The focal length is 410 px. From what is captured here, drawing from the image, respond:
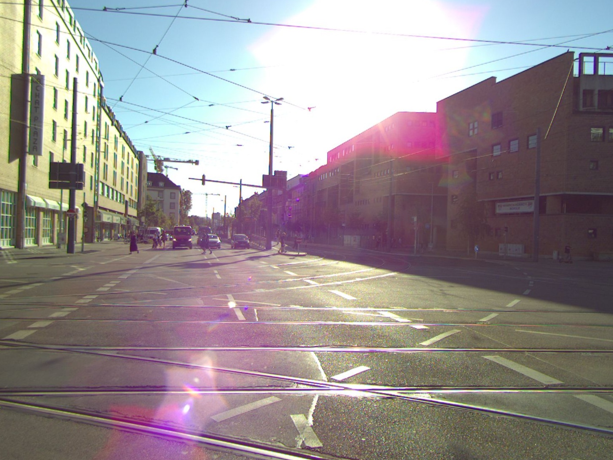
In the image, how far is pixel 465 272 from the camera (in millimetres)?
19462

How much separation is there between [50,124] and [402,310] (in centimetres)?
3750

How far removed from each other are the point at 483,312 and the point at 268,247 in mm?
32609

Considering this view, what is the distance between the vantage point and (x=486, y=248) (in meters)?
52.7

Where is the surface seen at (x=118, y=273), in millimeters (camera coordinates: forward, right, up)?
(14292, -6697, -1497)

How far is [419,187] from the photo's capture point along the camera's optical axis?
68113mm

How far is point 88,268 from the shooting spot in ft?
52.8

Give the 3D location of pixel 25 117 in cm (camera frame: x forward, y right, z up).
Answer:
(2896, -2058, 793)

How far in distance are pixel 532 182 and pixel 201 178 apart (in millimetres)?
29758

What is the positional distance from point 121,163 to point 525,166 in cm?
6363

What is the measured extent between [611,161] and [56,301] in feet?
172

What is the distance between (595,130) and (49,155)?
179 feet

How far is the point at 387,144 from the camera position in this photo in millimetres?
70239

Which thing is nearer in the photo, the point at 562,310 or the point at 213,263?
the point at 562,310

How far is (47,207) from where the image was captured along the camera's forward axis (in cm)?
3313

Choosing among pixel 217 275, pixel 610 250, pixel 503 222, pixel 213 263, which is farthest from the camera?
pixel 503 222

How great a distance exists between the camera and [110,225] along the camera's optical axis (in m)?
67.7

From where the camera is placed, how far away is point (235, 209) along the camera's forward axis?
68937 millimetres

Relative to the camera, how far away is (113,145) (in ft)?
211

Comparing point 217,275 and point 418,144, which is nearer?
point 217,275

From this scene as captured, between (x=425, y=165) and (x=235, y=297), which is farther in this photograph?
(x=425, y=165)

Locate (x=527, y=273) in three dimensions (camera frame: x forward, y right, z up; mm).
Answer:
(20299, 10391, -1954)

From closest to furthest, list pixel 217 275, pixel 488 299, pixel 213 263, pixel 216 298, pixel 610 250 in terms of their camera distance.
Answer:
pixel 216 298, pixel 488 299, pixel 217 275, pixel 213 263, pixel 610 250
